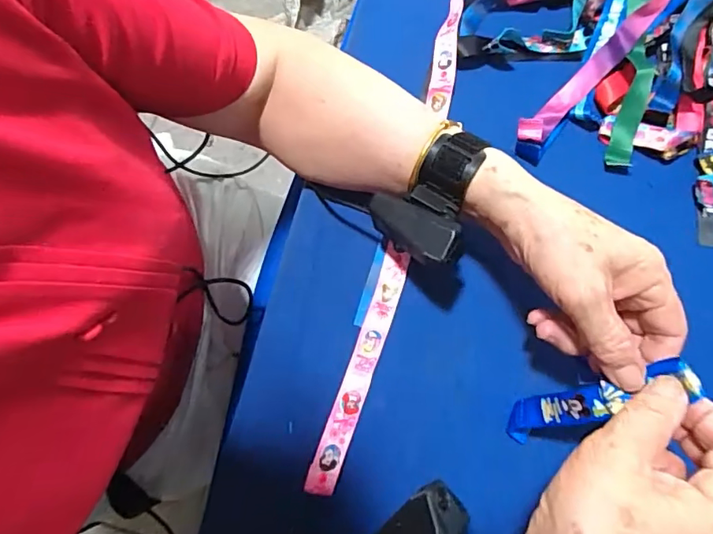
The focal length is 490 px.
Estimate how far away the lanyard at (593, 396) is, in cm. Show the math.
Edge pixels: (507, 421), (697, 376)
Actual size ≈ 12.3 cm
Size in the image = √((697 - 507)² + (421 - 376)²) = 195 px
Distance = focal length × actual size / size in the image = 490 × 12.3 / 195 = 30.9 cm
